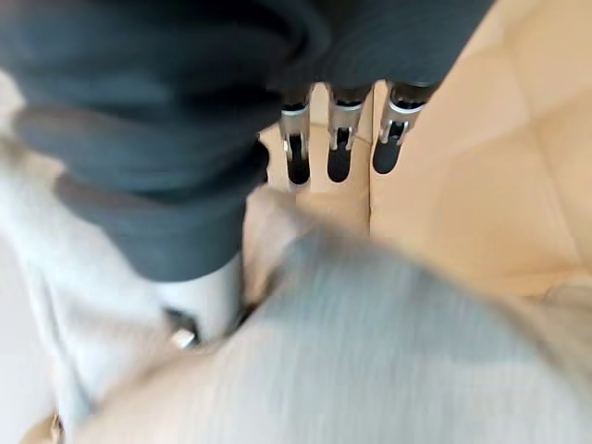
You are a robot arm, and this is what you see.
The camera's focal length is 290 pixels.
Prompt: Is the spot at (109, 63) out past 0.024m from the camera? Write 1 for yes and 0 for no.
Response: 1

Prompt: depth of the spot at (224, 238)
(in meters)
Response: 0.073m.

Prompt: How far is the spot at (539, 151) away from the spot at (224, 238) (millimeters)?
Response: 441mm.

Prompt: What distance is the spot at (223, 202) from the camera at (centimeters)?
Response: 6.1cm.

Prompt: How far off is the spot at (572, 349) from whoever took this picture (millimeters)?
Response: 102mm.

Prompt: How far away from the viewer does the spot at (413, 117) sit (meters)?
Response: 0.132m.

